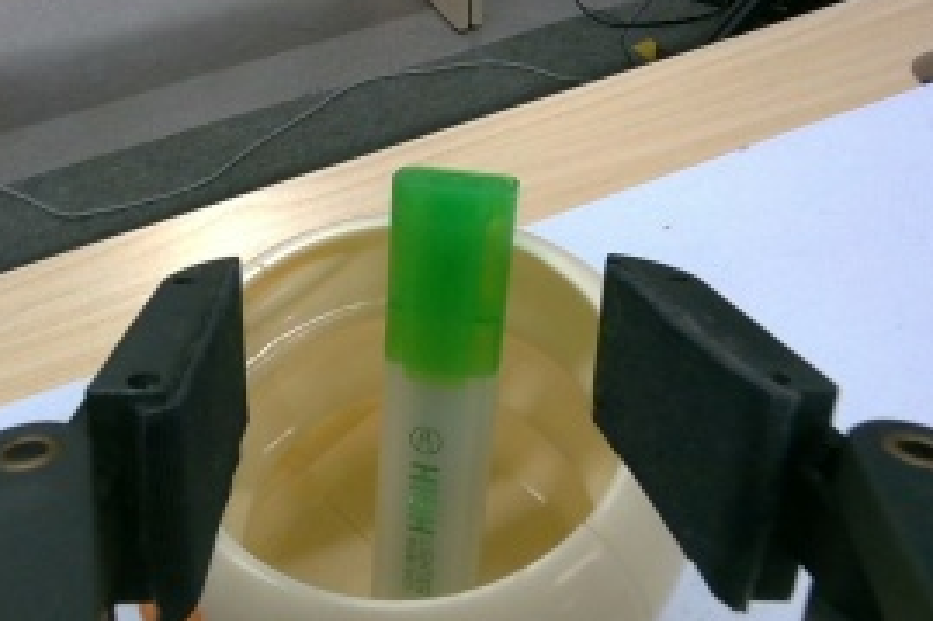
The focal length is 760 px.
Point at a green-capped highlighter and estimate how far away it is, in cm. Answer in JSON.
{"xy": [456, 206], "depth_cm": 14.2}
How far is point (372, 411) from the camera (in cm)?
19.9
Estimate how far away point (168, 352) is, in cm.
7.9
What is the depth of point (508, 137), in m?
0.373
